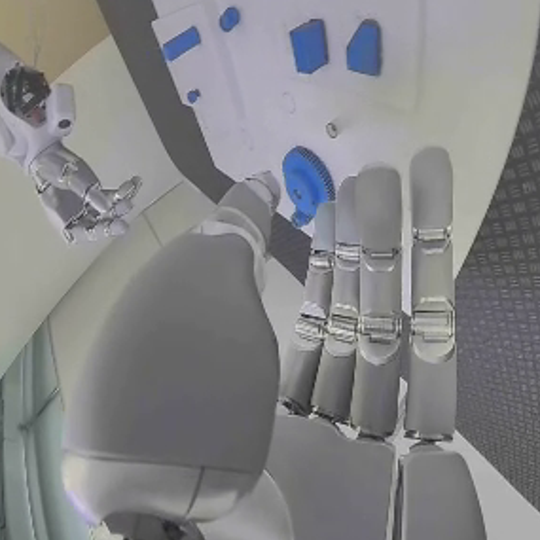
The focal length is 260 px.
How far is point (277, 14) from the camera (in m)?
0.14
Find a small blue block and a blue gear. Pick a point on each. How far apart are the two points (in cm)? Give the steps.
Small blue block: pixel (307, 40), depth ~ 11.7 cm
Blue gear: pixel (307, 182), depth ~ 21.7 cm
Difference across the image ~ 4.2 cm
Depth difference = 21.7 - 11.7 = 10.0 cm
Total distance = sqrt(difference across the image**2 + depth difference**2) = sqrt(4.2**2 + 10.0**2) = 10.8 cm
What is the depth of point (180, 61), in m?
0.27
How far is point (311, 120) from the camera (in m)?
0.19
